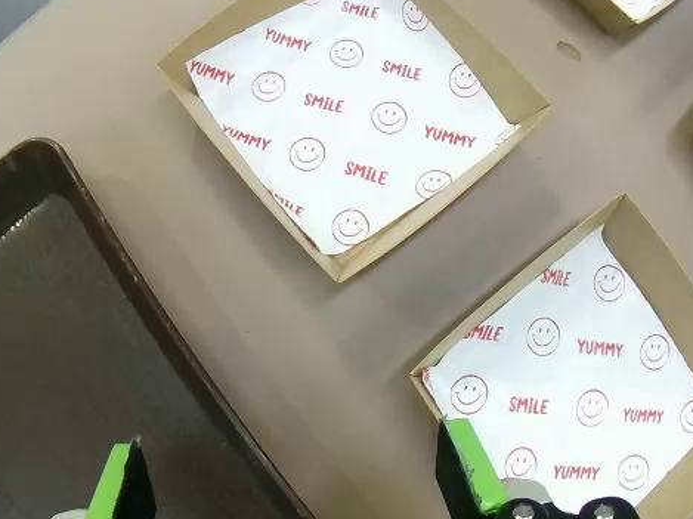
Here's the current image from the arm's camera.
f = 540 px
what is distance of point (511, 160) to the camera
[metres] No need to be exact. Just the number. 0.26
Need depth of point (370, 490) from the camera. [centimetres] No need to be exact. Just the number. 23
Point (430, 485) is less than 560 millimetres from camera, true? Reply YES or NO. YES
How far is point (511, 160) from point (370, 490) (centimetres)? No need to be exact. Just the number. 18
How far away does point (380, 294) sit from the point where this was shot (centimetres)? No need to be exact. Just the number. 25
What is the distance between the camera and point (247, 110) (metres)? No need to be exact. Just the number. 0.27
